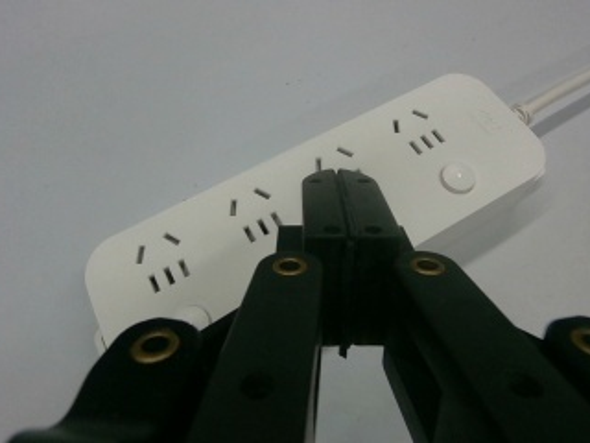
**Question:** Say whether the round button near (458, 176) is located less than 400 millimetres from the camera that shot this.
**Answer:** yes

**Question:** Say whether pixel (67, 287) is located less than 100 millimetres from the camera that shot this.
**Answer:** no

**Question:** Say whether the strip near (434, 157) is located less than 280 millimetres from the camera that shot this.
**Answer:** yes

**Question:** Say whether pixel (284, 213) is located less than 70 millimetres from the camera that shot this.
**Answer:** no

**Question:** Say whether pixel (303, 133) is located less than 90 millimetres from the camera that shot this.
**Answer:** no

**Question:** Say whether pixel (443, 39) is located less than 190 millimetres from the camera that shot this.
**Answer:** no

